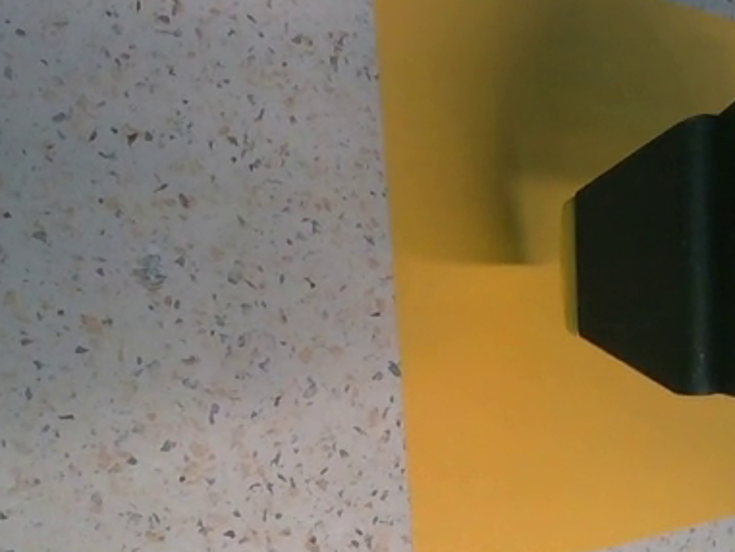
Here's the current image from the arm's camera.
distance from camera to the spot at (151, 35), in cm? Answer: 18.3
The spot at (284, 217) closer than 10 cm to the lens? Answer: nope
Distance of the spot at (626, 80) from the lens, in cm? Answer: 28.2
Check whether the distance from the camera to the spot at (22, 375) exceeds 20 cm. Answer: nope
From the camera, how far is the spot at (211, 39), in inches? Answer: 7.6
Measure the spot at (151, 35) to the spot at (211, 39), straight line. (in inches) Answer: 0.6
